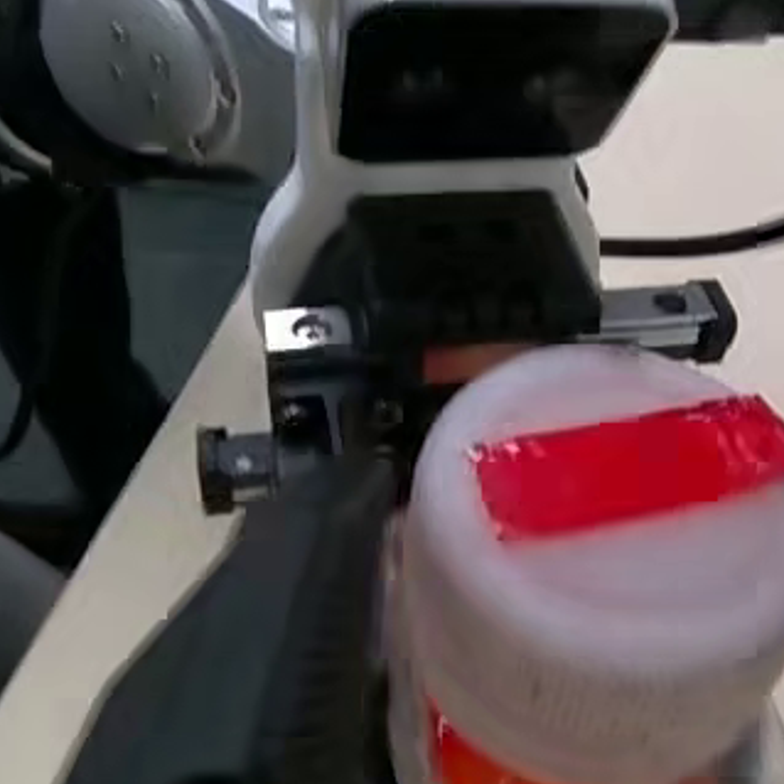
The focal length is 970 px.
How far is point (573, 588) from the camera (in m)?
0.090
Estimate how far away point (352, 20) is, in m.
0.111
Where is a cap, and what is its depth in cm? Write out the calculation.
Pixel: (610, 495)
Edges: (515, 771), (684, 365)
Span in the image = √((684 - 515)² + (771 - 365)²) = 440 px
Physical span ≈ 4.7 cm
Depth = focal length · physical span / span in the image = 970 · 4.7 / 440 = 10.4 cm
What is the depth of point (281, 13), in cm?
24.5
